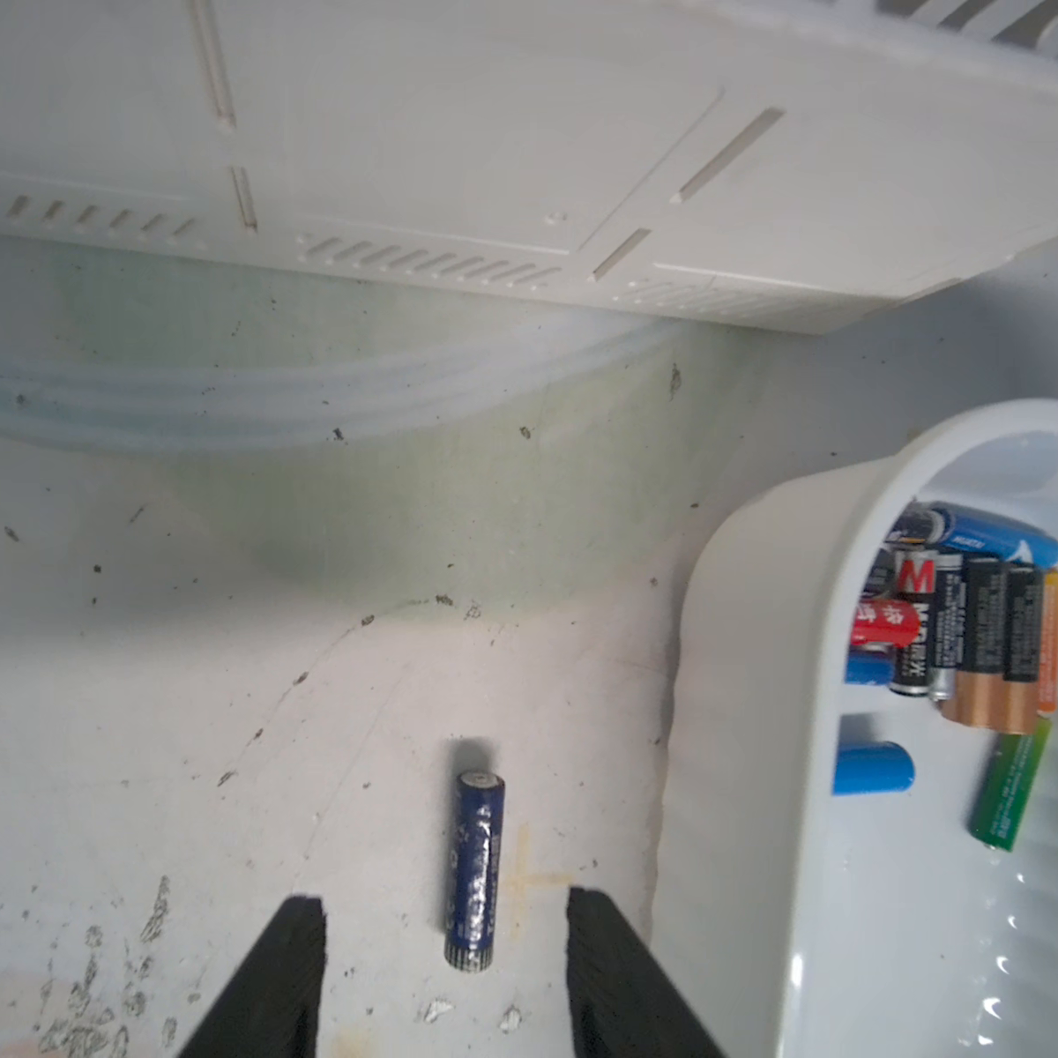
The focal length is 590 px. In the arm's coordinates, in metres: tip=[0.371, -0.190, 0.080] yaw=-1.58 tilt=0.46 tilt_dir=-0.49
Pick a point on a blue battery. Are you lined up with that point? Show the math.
Blue battery: at (473, 870)
Where the gripper would land: (392, 743)
Error right in the picture ≈ 0.020 m
Error up in the picture ≈ -0.030 m
Picture right, in the arm's axes = (cos(yaw), sin(yaw)) = (cos(-1.58), sin(-1.58)) = (-0.009, -1.000)
Picture up, in the arm's axes = (-sin(yaw), cos(yaw)) = (1.000, -0.009)
Move = error right × picture right + error up × picture up = 0.020 × (-0.009, -1.000) + (-0.030) × (1.000, -0.009) = (-0.030, -0.020) m
Goal = tip + move = (0.371, -0.190) + (-0.030, -0.020) = (0.341, -0.210) m
Length of the move = √((-0.030)² + (-0.020)²) = 0.036 m
Lined up (within 0.02 m)? 0.036 ≥ 0.02, so no
